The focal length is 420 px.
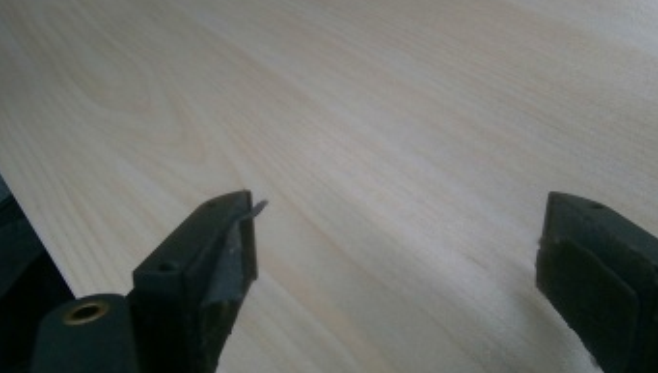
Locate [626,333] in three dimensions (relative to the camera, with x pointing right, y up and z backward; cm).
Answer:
(5.0, -2.5, -6.7)

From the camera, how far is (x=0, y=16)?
0.258 metres

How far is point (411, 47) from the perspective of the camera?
0.556 feet

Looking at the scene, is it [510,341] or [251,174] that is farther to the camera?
[251,174]

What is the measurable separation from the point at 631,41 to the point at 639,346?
0.127 meters

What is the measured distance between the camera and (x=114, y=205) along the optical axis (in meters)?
0.172

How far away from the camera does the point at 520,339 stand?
11.3 centimetres

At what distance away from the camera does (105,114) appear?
0.648 ft

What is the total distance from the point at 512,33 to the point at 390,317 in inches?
4.65

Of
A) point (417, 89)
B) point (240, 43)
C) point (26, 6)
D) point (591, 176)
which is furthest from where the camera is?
point (26, 6)

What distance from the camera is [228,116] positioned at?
0.583ft

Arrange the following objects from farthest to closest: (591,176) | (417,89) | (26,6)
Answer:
(26,6), (417,89), (591,176)

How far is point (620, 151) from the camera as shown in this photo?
5.06 inches

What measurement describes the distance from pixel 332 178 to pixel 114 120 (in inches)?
4.30

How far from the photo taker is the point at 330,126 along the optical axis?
0.162 metres

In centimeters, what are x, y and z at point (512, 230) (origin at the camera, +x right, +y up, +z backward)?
(5.7, -1.4, -12.7)

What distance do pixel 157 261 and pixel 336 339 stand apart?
73 mm

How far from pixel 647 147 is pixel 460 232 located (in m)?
0.066

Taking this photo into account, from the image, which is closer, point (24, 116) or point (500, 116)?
point (500, 116)

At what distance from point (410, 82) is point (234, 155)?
75mm

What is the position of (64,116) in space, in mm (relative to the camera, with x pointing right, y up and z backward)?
(-123, 33, -204)

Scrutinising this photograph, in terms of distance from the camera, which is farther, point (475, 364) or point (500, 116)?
point (500, 116)

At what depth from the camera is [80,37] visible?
0.230m
